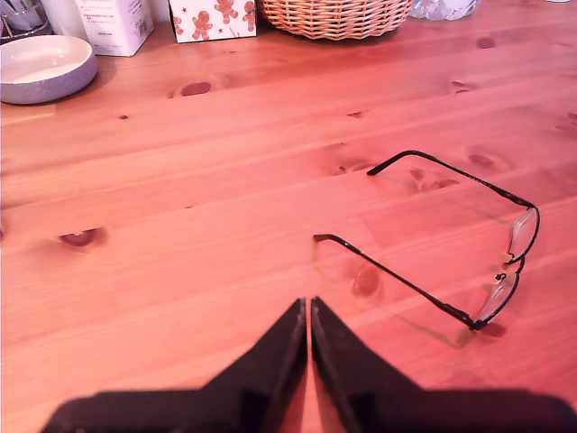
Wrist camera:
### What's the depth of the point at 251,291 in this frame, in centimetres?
Approximately 28.4cm.

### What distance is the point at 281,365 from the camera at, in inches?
Close to 3.5in.

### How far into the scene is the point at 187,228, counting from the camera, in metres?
The camera is 0.325m from the point at 187,228.

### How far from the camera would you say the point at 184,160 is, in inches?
Around 15.1in.

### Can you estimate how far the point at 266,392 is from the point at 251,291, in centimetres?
Estimated: 21.0cm.

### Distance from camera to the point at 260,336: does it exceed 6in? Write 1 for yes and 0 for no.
1

